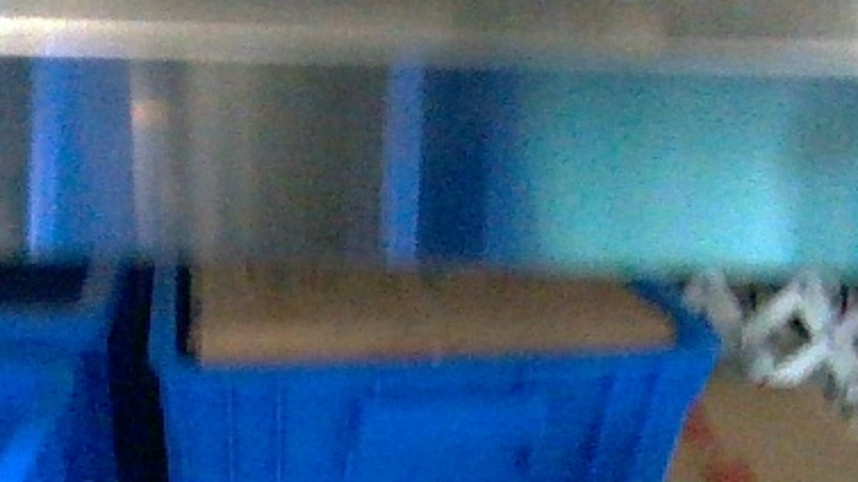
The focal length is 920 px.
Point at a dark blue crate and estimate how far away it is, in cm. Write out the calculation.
Position in the image: (515, 464)
Edge pixels: (167, 429), (670, 450)
Size in pixels = √((670 − 167)² + (450 − 429)²) = 503 px
Actual size ≈ 30.5 cm
Depth = focal length × actual size ÷ size in pixels = 920 × 30.5 ÷ 503 = 55.8 cm
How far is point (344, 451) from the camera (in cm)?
53.1
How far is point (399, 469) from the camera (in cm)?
54.1
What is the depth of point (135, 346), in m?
0.599
